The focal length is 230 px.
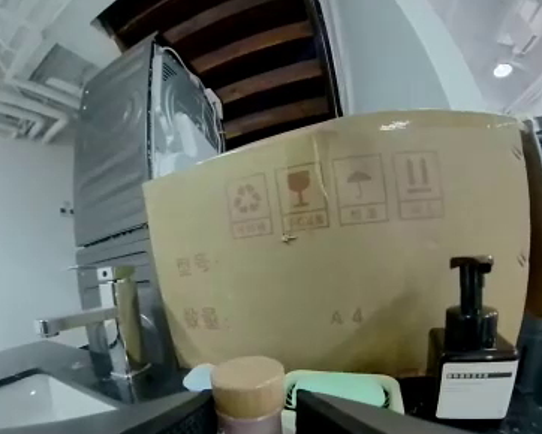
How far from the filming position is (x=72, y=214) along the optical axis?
185.2cm

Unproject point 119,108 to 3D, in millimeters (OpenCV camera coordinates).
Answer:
(-566, -447, 765)

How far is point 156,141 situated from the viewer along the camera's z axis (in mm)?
730

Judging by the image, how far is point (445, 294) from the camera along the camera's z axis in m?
0.203

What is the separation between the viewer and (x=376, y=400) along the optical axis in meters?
0.142

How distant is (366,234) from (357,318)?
93mm

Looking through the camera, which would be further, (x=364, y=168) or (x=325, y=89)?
(x=325, y=89)

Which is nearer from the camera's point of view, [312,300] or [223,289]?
[312,300]

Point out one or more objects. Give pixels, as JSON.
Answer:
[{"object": "black pump dispenser", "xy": [470, 362]}]

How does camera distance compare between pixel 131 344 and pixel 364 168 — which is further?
pixel 131 344

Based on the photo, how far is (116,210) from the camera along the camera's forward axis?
2.283 ft

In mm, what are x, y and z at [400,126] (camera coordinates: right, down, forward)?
(133, -99, 223)

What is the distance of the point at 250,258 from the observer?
257 millimetres

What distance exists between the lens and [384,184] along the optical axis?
0.734 ft

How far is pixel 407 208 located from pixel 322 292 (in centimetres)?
12.6

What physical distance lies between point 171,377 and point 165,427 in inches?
10.98

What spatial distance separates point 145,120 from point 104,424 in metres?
0.869

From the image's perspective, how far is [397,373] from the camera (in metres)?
0.206
